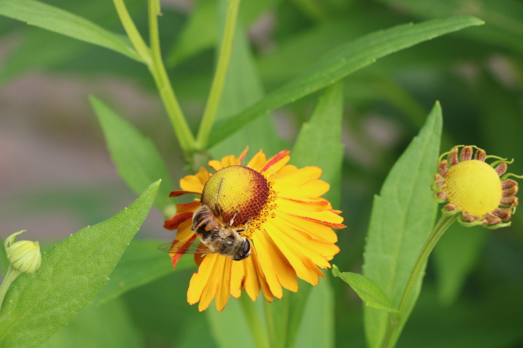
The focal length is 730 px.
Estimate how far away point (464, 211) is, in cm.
14.3
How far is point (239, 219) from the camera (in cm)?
16.0
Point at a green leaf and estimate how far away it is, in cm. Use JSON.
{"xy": [344, 67], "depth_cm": 17.1}
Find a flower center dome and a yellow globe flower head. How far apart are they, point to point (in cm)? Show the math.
Flower center dome: pixel (237, 193), depth: about 15.5 cm
Yellow globe flower head: pixel (262, 223), depth: about 16.0 cm
Gap across the image: about 0.9 cm
Depth gap = 16.0 - 15.5 = 0.5 cm
Straight-line distance = sqrt(gap across the image^2 + depth gap^2) = sqrt(0.9^2 + 0.5^2) = 1.0 cm
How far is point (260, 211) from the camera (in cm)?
15.9
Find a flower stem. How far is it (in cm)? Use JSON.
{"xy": [413, 278], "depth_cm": 15.0}
